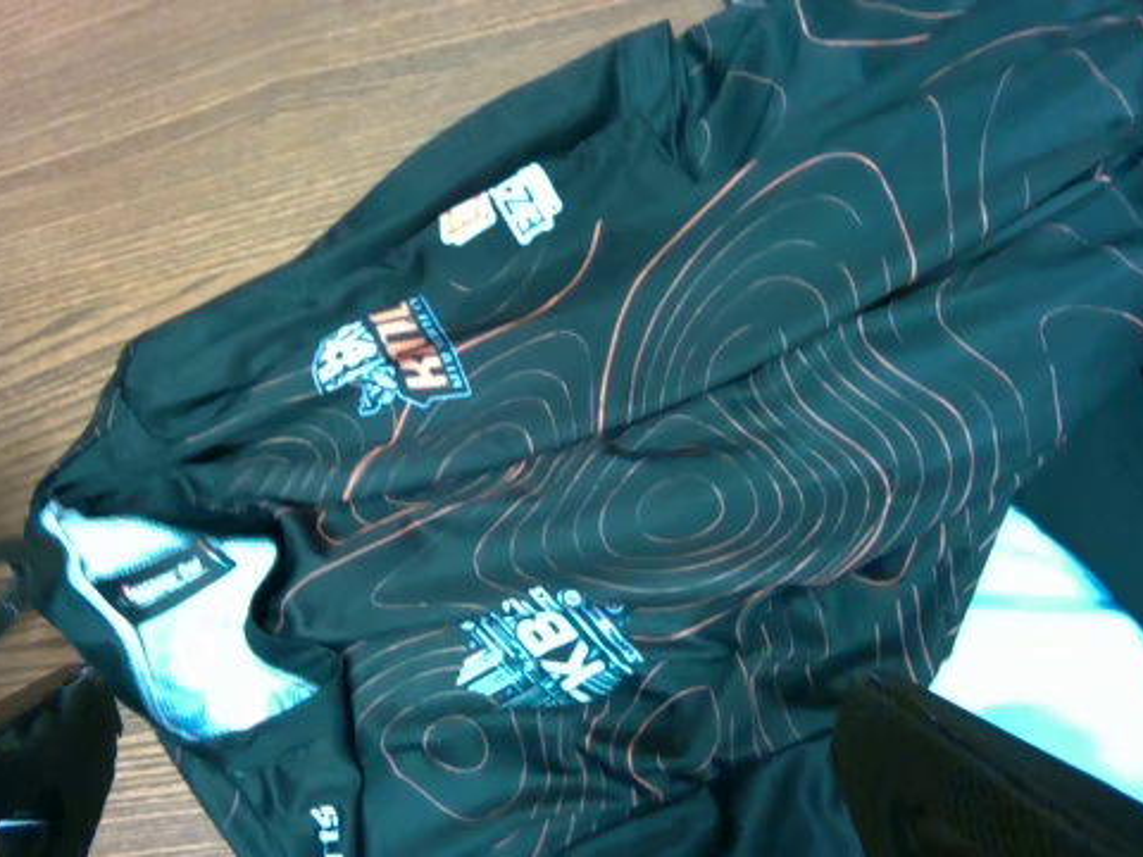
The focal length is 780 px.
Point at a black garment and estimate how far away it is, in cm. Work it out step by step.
Location: (627, 420)
Edges: (91, 428), (1072, 428)
Span in the image = 1072 - 91 = 981 px
Physical span ≈ 40.3 cm
Distance = focal length * physical span / span in the image = 780 * 40.3 / 981 = 32.0 cm
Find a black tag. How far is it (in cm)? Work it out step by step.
Location: (144, 593)
Edges: (112, 606), (226, 557)
Span in the image = sqrt((226 - 112)^2 + (606 - 557)^2) = 124 px
Physical span ≈ 5.3 cm
Distance = focal length * physical span / span in the image = 780 * 5.3 / 124 = 33.3 cm
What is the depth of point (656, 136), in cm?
33.6
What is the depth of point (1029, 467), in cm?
27.3
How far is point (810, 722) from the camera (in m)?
0.275
